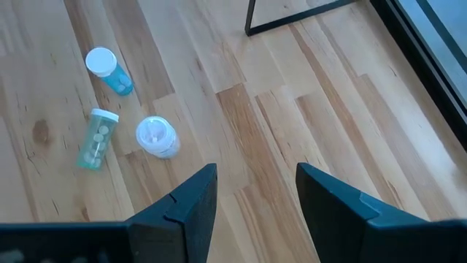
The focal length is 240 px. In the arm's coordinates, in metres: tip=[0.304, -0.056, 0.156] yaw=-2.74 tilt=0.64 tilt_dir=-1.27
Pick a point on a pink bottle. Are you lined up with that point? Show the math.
Pink bottle: pixel (157, 137)
Where the gripper would land if it went straight down: (236, 188)
Error right in the picture ≈ -0.077 m
Error up in the picture ≈ 0.041 m
Picture right, in the arm's axes = (cos(yaw), sin(yaw)) = (cos(-2.74), sin(-2.74)) = (-0.920, -0.391)
Picture up, in the arm's axes = (-sin(yaw), cos(yaw)) = (0.391, -0.920)
Move = error right * picture right + error up * picture up = -0.077 * (-0.920, -0.391) + 0.041 * (0.391, -0.920) = (0.087, -0.008) m
Goal = tip + move = (0.304, -0.056) + (0.087, -0.008) = (0.391, -0.064) m
Distance to move = sqrt(0.087^2 + (-0.008)^2) = 0.087 m
Lined up (within 0.02 m)? 0.087 >= 0.02, so no
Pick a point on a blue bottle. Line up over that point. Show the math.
Blue bottle: pixel (109, 69)
Where the gripper would land if it went straight down: (236, 188)
Error right in the picture ≈ -0.127 m
Error up in the picture ≈ 0.106 m
Picture right, in the arm's axes = (cos(yaw), sin(yaw)) = (cos(-2.74), sin(-2.74)) = (-0.920, -0.391)
Picture up, in the arm's axes = (-sin(yaw), cos(yaw)) = (0.391, -0.920)
Move = error right * picture right + error up * picture up = -0.127 * (-0.920, -0.391) + 0.106 * (0.391, -0.920) = (0.158, -0.048) m
Goal = tip + move = (0.304, -0.056) + (0.158, -0.048) = (0.462, -0.104) m
Distance to move = sqrt(0.158^2 + (-0.048)^2) = 0.165 m
Lined up already (within 0.02 m)? 0.165 >= 0.02, so no
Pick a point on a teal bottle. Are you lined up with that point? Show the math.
Teal bottle: pixel (95, 139)
Where the gripper would land if it went straight down: (236, 188)
Error right in the picture ≈ -0.155 m
Error up in the picture ≈ 0.050 m
Picture right, in the arm's axes = (cos(yaw), sin(yaw)) = (cos(-2.74), sin(-2.74)) = (-0.920, -0.391)
Picture up, in the arm's axes = (-sin(yaw), cos(yaw)) = (0.391, -0.920)
Move = error right * picture right + error up * picture up = -0.155 * (-0.920, -0.391) + 0.050 * (0.391, -0.920) = (0.162, 0.015) m
Goal = tip + move = (0.304, -0.056) + (0.162, 0.015) = (0.466, -0.041) m
Distance to move = sqrt(0.162^2 + 0.015^2) = 0.163 m
Lined up (within 0.02 m)? 0.163 >= 0.02, so no
